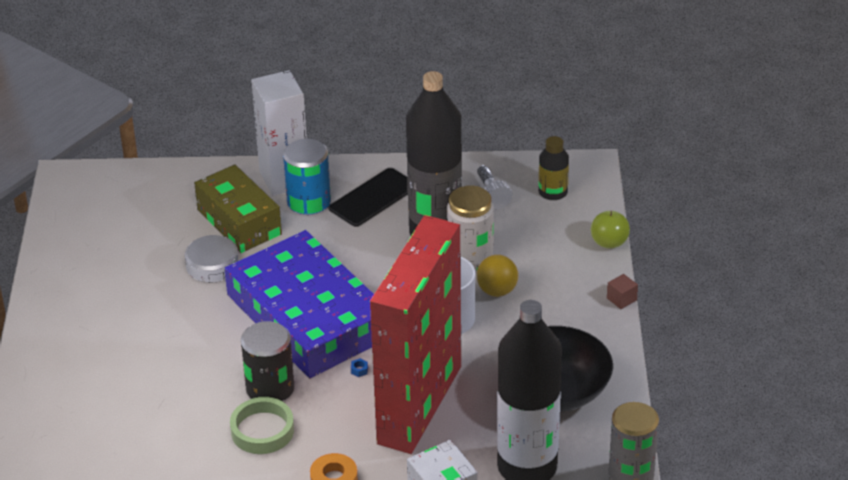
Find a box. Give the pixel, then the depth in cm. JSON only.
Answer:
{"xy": [277, 124], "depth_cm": 340.0}

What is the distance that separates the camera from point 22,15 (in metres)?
5.06

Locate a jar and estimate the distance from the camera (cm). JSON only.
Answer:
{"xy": [473, 221], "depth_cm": 326.4}

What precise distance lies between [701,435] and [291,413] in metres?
1.15

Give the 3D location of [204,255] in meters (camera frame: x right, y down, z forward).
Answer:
(-0.352, 0.025, 3.327)

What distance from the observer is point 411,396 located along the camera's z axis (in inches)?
116.77

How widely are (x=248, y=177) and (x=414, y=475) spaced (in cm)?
76.6

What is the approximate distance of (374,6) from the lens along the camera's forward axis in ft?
16.61

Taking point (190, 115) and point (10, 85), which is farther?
point (190, 115)

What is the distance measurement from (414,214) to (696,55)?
1.71 meters

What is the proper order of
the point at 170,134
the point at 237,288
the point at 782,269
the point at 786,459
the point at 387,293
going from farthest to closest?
1. the point at 170,134
2. the point at 782,269
3. the point at 786,459
4. the point at 237,288
5. the point at 387,293

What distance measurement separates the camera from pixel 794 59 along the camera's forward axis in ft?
15.97

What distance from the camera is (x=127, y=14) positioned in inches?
199.01

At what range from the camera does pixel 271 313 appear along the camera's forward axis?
10.449 feet

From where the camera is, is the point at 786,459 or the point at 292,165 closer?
the point at 292,165

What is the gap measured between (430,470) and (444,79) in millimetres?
2102

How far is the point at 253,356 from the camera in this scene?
120.23 inches

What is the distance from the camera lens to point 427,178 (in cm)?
329.3

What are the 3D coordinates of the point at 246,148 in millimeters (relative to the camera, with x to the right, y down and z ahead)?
(-397, -205, 4649)
